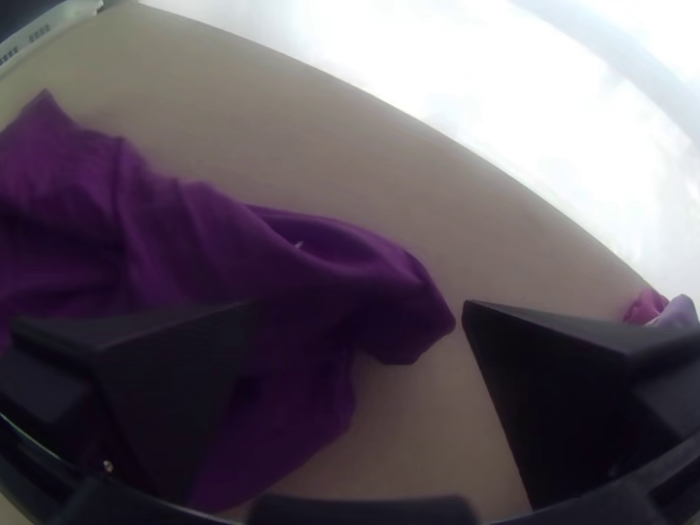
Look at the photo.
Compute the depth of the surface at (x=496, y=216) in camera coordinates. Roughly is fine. 30 cm
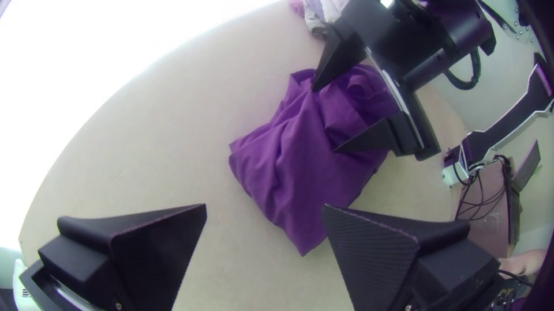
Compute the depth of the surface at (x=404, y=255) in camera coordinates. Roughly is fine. 4 cm
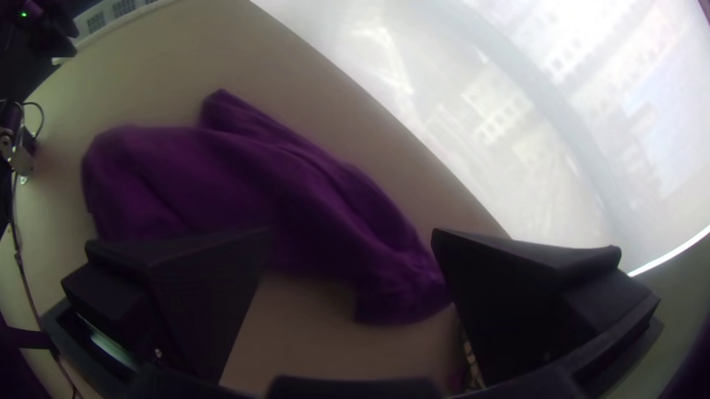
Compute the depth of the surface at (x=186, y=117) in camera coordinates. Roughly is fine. 33 cm
